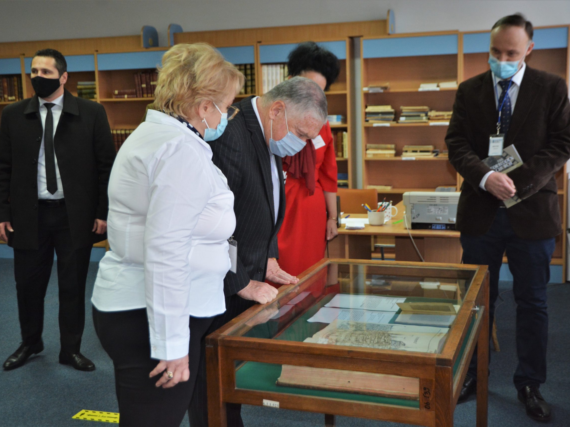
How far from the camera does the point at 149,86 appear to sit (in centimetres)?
626

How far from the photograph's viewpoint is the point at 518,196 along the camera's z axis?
2.50 metres

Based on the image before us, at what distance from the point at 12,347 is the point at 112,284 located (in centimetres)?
279

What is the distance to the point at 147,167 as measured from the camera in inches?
48.7

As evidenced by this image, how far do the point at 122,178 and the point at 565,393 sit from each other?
262 centimetres

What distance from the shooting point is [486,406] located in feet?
7.00

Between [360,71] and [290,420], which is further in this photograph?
[360,71]

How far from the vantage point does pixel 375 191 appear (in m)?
4.60

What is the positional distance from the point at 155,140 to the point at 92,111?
2.09 metres

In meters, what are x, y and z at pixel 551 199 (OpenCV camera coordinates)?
(1.21, -0.06, 2.52)

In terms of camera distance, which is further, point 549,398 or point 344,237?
point 344,237

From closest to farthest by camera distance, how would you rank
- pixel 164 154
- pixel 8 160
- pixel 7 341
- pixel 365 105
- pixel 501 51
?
pixel 164 154
pixel 501 51
pixel 8 160
pixel 7 341
pixel 365 105

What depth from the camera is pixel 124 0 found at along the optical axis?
6527mm

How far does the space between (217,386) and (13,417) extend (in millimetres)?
1888

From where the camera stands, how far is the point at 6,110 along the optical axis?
10.2 ft

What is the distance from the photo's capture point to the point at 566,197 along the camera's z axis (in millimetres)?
5258

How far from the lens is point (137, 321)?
135 cm

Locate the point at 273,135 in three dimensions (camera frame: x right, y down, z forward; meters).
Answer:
(-0.04, -0.27, 1.92)

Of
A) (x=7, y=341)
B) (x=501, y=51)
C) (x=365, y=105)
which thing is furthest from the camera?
(x=365, y=105)

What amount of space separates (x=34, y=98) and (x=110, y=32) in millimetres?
3848

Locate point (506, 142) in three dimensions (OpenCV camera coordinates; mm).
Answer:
(1012, -325, 2529)

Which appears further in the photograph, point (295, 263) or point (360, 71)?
point (360, 71)

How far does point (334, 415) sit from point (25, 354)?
2.01m
